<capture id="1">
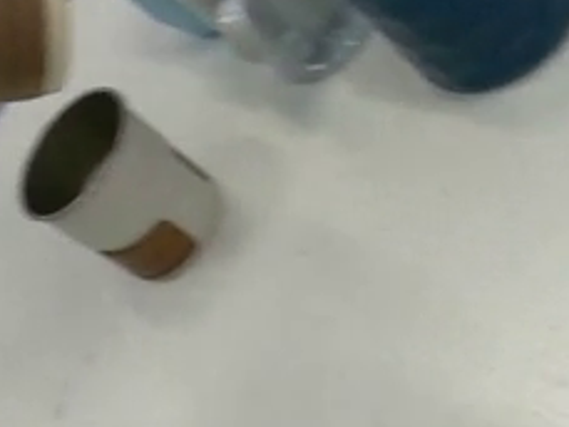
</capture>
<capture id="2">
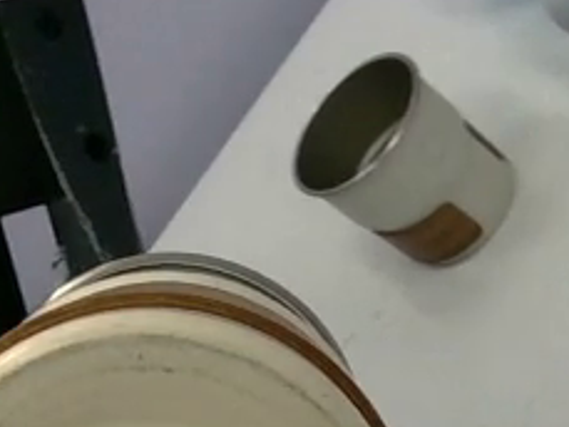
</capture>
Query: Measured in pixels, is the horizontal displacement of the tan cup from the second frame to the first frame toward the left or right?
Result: left
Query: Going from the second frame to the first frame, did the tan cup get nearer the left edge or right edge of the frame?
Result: left edge
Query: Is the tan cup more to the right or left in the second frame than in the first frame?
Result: right
